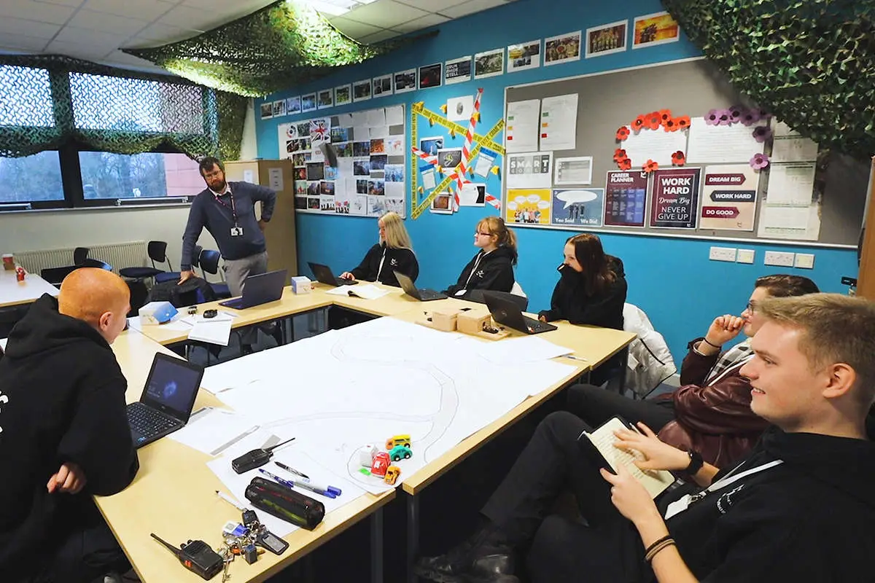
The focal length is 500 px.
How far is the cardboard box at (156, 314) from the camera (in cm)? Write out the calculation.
Edge pixels: (138, 314), (177, 312)
Actual size ≈ 20.6 cm
Size in pixels = √((177 − 138)² + (314 − 312)²) = 39 px
Depth = focal length × actual size ÷ size in pixels = 500 × 20.6 ÷ 39 = 264.1 cm
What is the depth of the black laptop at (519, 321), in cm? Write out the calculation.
Edge pixels: (484, 300), (556, 326)
Actual size ≈ 39.7 cm
Size in pixels = √((556 − 484)² + (326 − 300)²) = 77 px
Depth = focal length × actual size ÷ size in pixels = 500 × 39.7 ÷ 77 = 257.8 cm
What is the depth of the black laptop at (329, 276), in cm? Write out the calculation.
Edge pixels: (307, 263), (357, 283)
Actual size ≈ 40.5 cm
Size in pixels = √((357 − 307)² + (283 − 263)²) = 54 px
Depth = focal length × actual size ÷ size in pixels = 500 × 40.5 ÷ 54 = 375.0 cm
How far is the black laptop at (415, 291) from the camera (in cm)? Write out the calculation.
Edge pixels: (394, 272), (447, 297)
Actual size ≈ 38.9 cm
Size in pixels = √((447 − 394)² + (297 − 272)²) = 59 px
Depth = focal length × actual size ÷ size in pixels = 500 × 38.9 ÷ 59 = 329.7 cm
